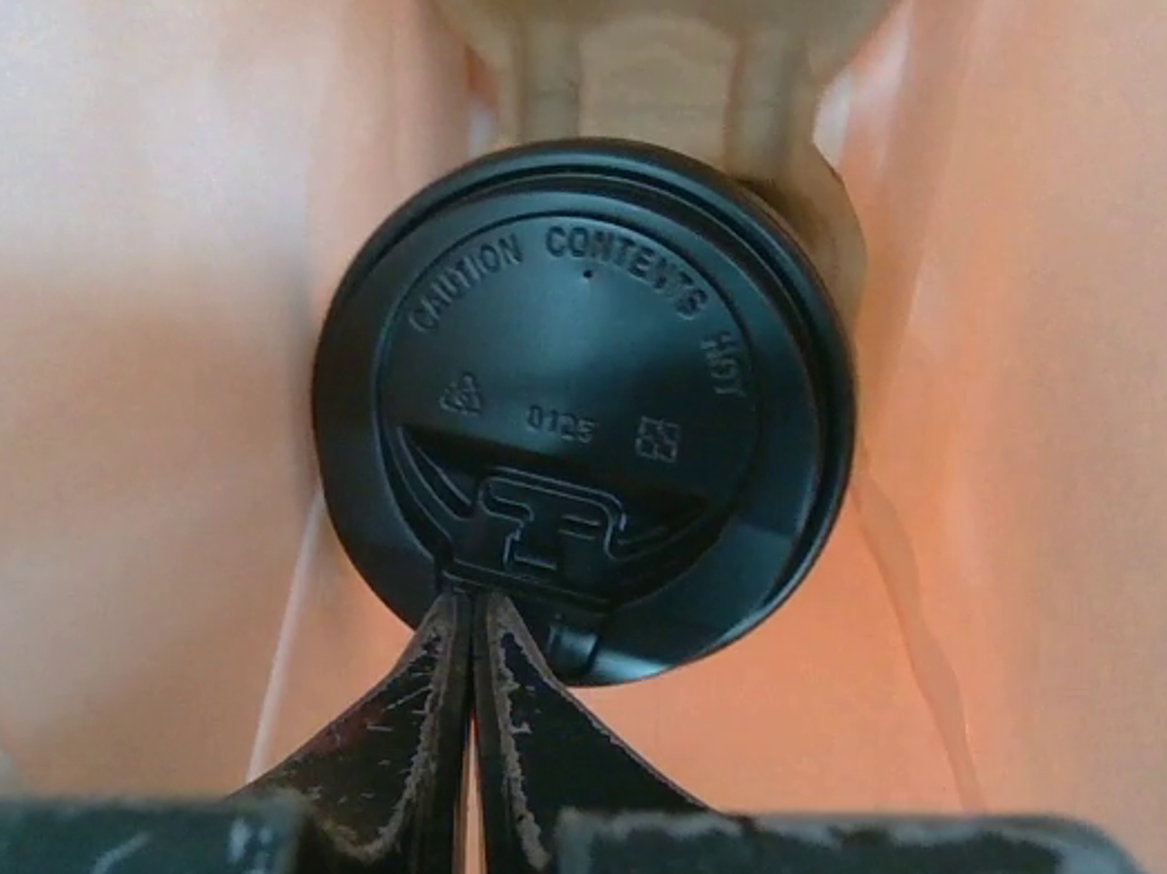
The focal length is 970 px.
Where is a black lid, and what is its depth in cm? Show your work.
Position in the image: (586, 374)
Endpoints: (331, 310), (839, 496)
Apparent size = √((839 - 331)² + (496 - 310)²) = 541 px
Actual size ≈ 7.6 cm
Distance from the camera = focal length × actual size / apparent size = 970 × 7.6 / 541 = 13.6 cm
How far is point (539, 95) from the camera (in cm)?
25.6
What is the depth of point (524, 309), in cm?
13.1
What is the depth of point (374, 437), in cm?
14.5
